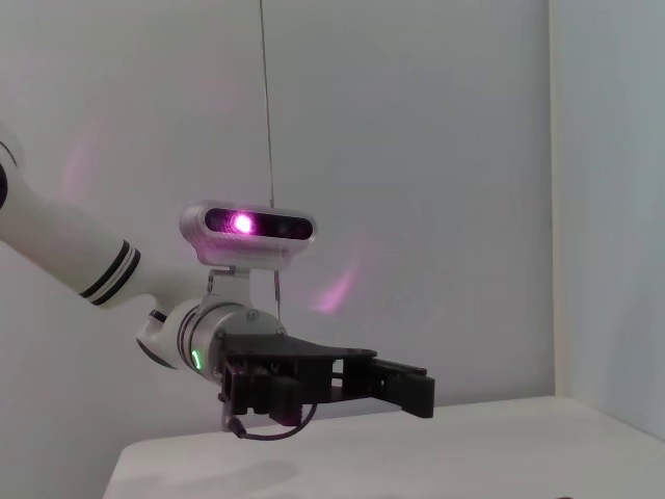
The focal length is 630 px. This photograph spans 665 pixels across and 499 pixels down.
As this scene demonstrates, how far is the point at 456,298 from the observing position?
84.8 cm

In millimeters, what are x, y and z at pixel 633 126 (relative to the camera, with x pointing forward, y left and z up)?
(725, -335, 143)

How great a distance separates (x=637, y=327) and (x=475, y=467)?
0.26 metres

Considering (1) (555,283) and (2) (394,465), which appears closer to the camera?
(2) (394,465)

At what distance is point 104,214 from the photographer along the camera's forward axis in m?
0.74

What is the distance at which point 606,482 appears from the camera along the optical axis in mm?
623

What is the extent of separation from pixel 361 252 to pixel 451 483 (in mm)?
306

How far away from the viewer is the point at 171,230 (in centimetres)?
76.3

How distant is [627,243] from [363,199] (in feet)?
1.05

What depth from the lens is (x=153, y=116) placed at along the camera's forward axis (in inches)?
29.40

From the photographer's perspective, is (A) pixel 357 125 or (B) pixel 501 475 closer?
(B) pixel 501 475

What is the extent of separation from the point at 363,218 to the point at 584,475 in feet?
1.26

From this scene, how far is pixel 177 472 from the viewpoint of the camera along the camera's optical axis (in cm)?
67.6

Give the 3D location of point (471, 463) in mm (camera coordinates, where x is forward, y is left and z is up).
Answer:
(677, -140, -226)

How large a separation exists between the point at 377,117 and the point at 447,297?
0.26 metres

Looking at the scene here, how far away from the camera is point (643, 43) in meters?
0.70

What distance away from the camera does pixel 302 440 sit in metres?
0.75

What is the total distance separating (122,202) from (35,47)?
195 mm

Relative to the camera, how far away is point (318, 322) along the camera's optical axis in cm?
81.2

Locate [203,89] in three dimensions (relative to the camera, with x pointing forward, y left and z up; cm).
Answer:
(75.6, 16.3, 19.3)
